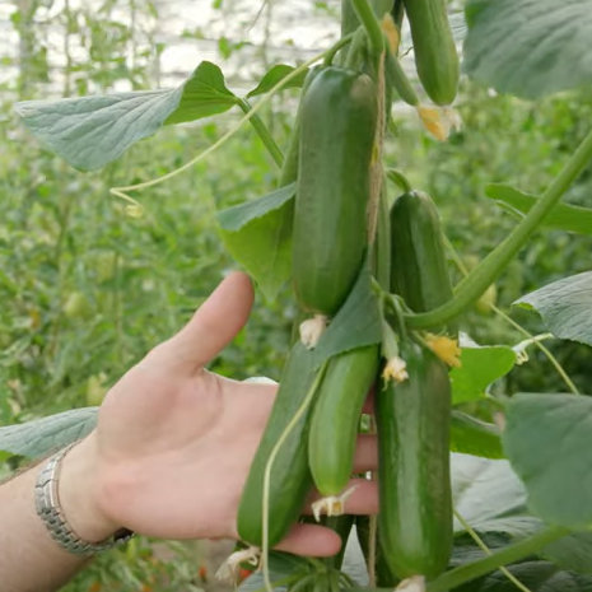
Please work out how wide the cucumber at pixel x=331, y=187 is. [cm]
3.9
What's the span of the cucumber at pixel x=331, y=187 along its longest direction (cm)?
13.3
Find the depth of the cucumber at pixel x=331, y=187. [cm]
92.3
